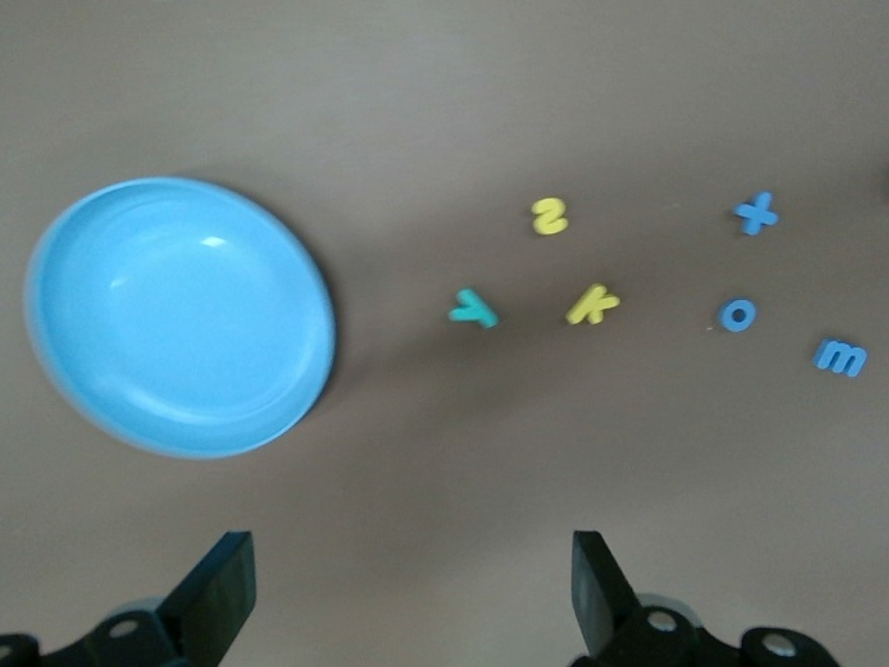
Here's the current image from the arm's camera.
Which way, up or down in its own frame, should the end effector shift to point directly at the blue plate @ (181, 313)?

The gripper should go up.

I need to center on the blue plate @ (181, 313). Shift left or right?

Pretty sure it's left.

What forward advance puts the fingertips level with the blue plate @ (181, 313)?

Roughly 21.8 cm.

